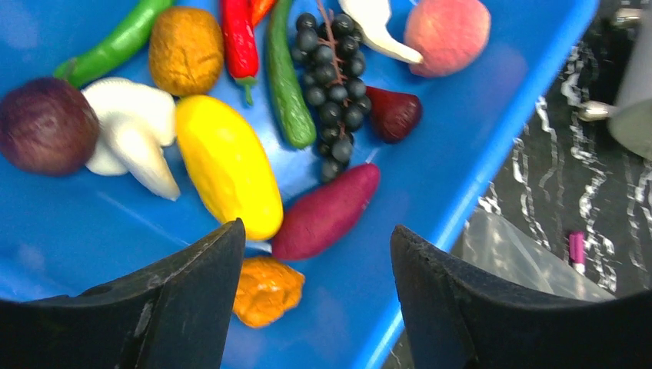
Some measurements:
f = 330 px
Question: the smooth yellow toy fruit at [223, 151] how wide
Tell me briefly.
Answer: The breadth of the smooth yellow toy fruit at [223, 151] is about 0.058 meters.

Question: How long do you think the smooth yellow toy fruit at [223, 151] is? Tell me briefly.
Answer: The overall length of the smooth yellow toy fruit at [223, 151] works out to 0.118 meters.

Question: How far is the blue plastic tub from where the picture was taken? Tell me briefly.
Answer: Measured from the camera, the blue plastic tub is 0.211 meters away.

